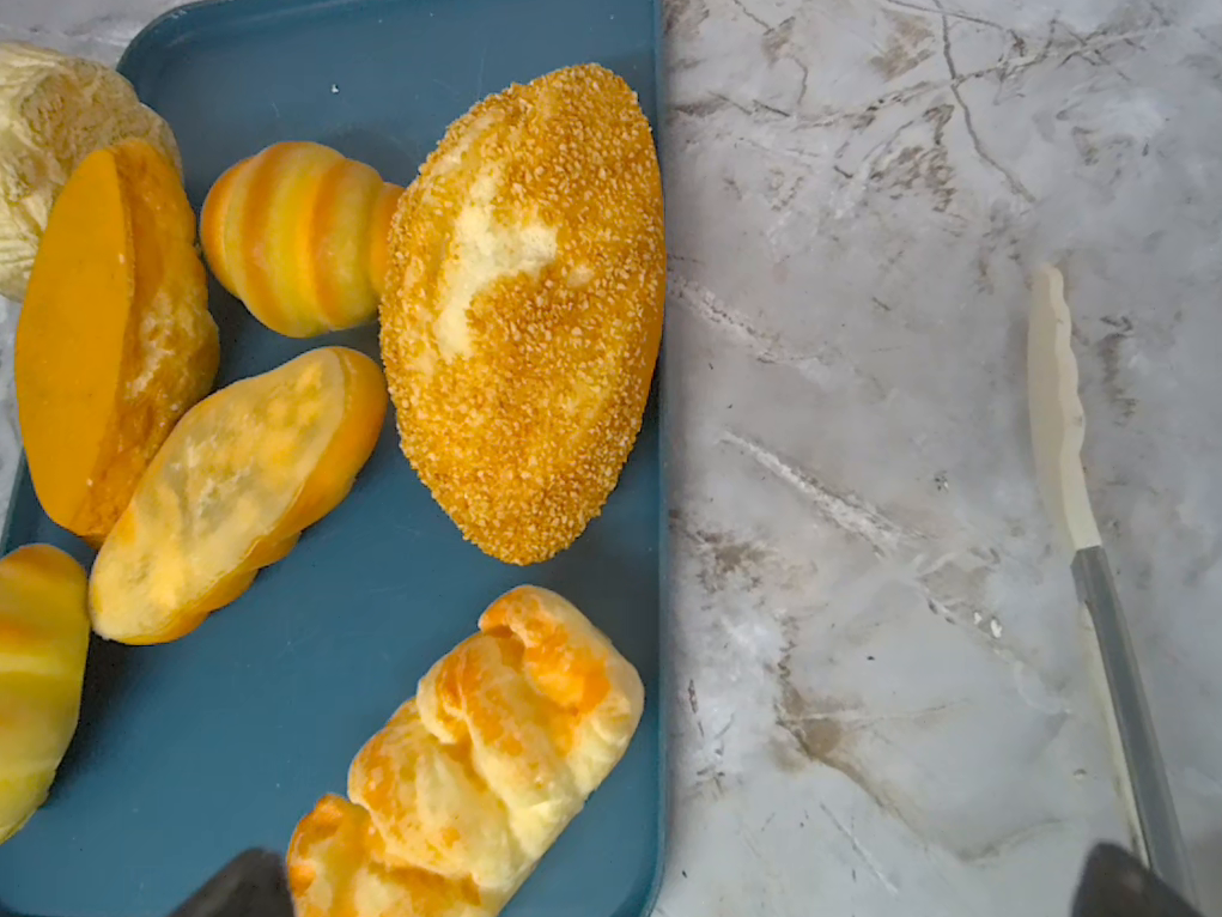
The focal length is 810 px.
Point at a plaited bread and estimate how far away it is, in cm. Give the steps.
Position in the image: (503, 744)
Edge pixels: (380, 731), (535, 862)
Span in pixels = sqrt((535 - 380)^2 + (862 - 731)^2) = 203 px
Actual span: about 5.6 cm
Distance from the camera = focal length * actual span / span in pixels = 810 * 5.6 / 203 = 22.3 cm
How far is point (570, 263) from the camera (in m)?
0.252
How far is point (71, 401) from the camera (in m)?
0.287
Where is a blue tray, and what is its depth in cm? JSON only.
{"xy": [224, 728], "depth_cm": 28.6}
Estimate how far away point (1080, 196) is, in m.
0.288
